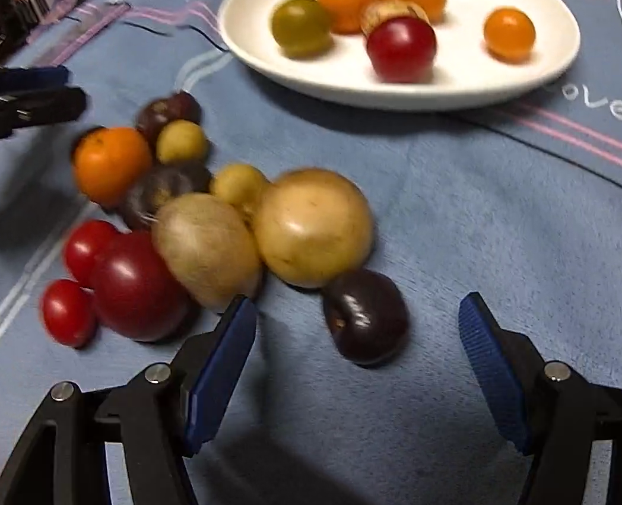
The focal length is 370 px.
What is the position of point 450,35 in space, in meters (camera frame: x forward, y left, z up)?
(0.202, -0.092, 0.146)

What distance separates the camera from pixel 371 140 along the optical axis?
0.562 feet

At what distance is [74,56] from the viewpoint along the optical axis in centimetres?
29.6

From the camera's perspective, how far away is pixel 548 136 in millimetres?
153

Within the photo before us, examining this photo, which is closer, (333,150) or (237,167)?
(237,167)

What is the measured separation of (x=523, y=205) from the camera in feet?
0.456

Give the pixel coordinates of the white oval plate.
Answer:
(543, 68)

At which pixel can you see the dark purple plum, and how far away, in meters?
[368,317], 0.111 meters

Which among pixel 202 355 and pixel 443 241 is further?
pixel 443 241

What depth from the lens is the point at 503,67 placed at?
0.180 metres

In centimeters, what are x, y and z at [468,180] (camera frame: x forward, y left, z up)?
(15.0, -7.0, 3.1)

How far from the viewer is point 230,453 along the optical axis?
0.114m

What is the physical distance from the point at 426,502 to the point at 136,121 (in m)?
0.228

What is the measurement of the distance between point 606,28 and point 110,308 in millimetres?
392

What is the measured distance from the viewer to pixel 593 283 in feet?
0.383

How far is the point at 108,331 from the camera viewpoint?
0.471ft

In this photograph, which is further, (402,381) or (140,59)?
(140,59)

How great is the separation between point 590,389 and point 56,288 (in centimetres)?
18.9

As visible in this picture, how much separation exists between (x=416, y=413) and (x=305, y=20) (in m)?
0.206
